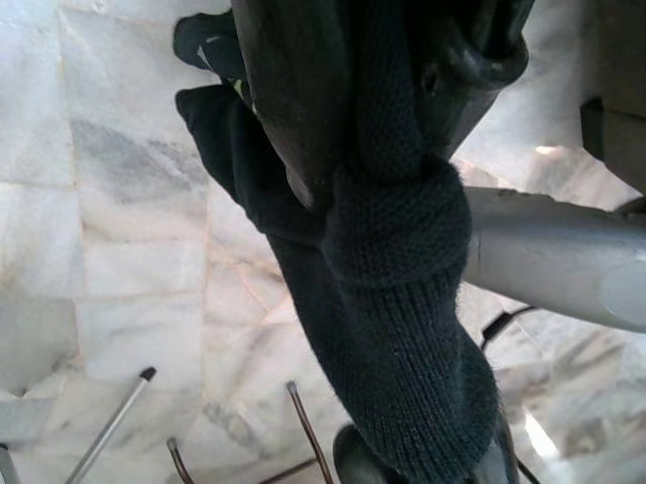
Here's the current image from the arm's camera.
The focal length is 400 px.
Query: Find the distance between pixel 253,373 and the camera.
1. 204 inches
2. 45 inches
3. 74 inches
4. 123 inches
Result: 2
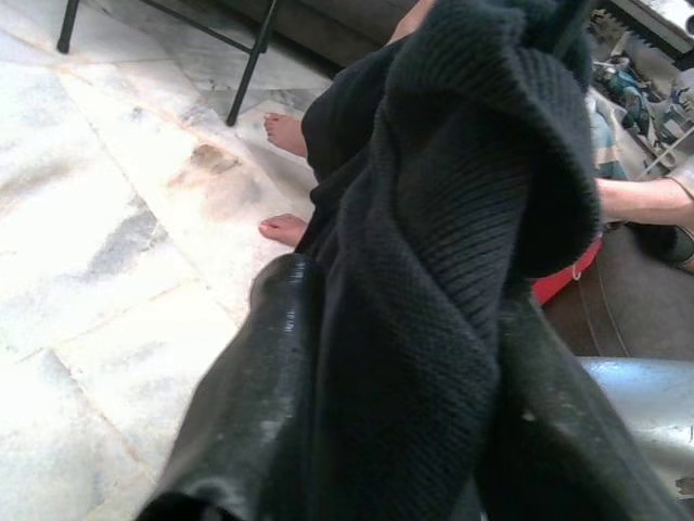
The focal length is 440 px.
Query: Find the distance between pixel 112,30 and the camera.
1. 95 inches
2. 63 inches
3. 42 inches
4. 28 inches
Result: 3
